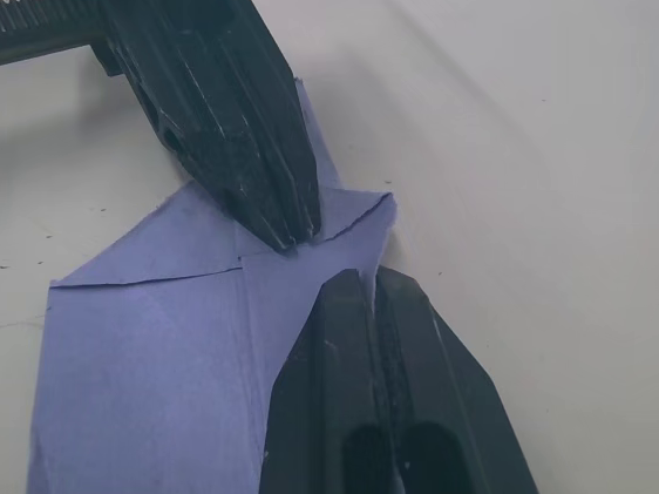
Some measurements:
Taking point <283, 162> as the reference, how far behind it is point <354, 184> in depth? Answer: Approximately 2.8 centimeters.
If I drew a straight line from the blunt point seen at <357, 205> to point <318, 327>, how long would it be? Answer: 4.9 centimeters or so.
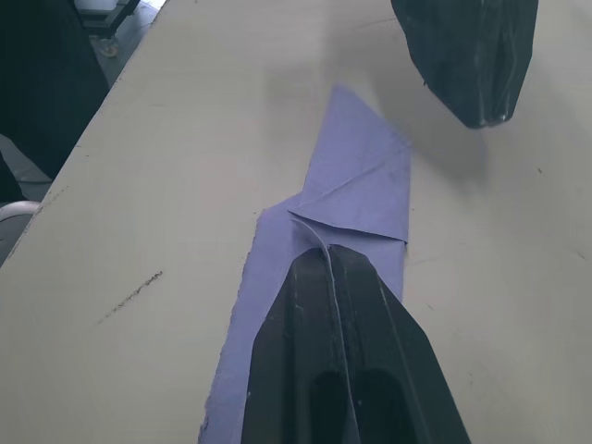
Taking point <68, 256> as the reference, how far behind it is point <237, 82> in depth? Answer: Approximately 4.4 centimeters.
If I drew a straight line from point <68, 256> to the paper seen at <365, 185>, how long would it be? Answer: 9.1 centimeters or so.
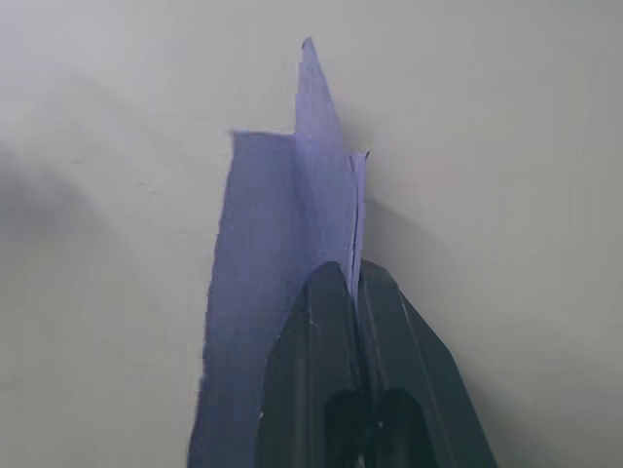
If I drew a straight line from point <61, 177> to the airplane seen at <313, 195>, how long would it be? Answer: 13.5 centimeters or so.
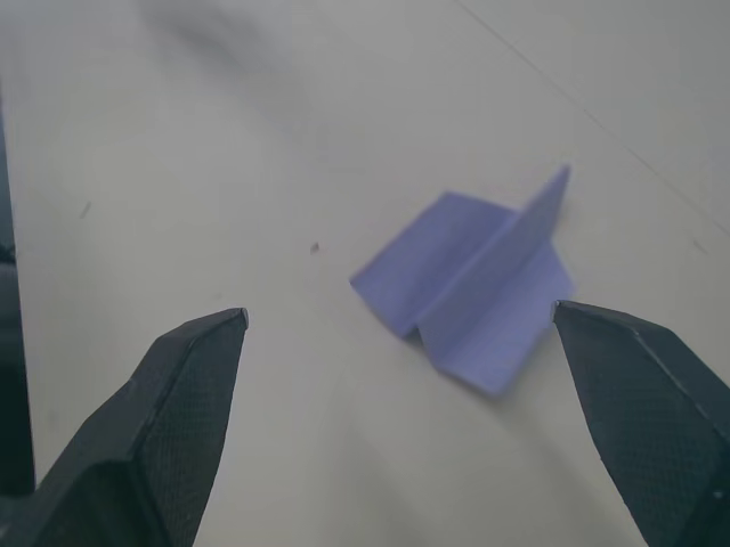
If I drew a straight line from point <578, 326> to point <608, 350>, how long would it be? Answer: 1.2 centimeters or so.
